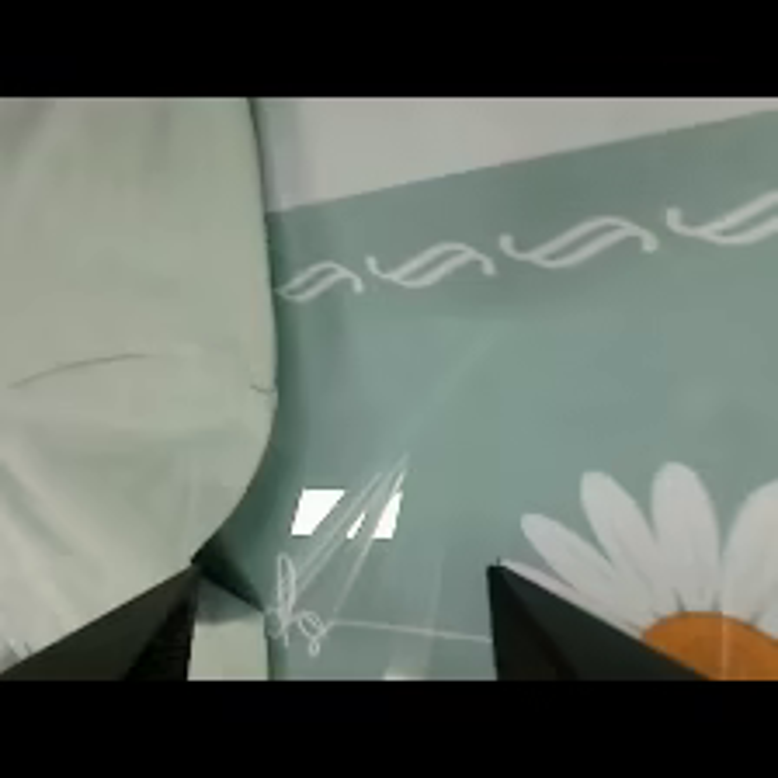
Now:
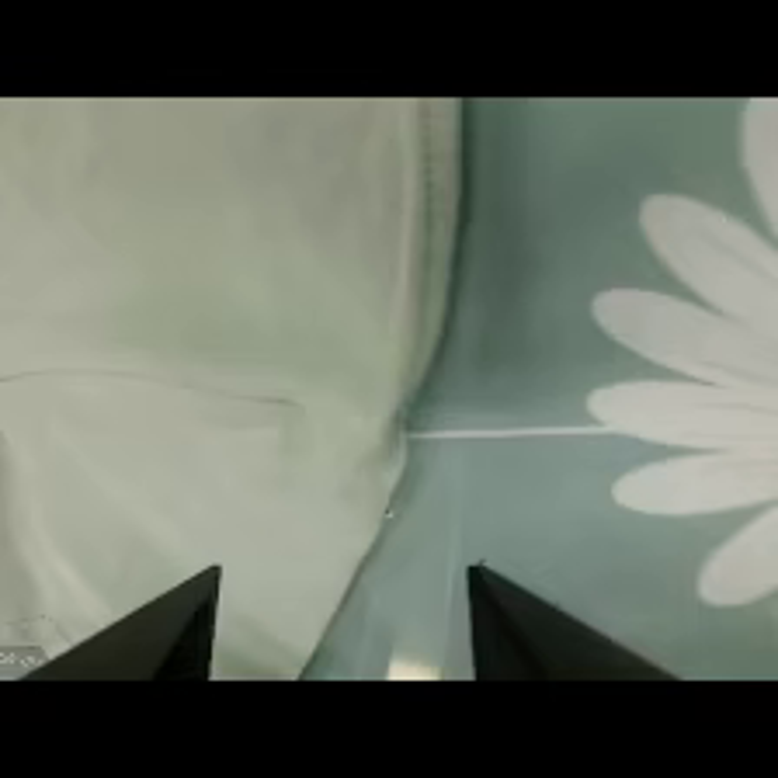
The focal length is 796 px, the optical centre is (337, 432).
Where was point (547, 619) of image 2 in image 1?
on the gripper
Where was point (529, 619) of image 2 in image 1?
on the gripper
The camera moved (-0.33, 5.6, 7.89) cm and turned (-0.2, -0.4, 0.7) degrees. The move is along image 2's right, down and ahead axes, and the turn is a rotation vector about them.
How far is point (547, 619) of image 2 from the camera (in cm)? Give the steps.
Match in image 1: it moves with the camera, so can't triangulate
Depth by eye ≈ 15.9 cm
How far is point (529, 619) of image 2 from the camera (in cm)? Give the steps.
Match in image 1: it moves with the camera, so can't triangulate
Depth by eye ≈ 15.9 cm
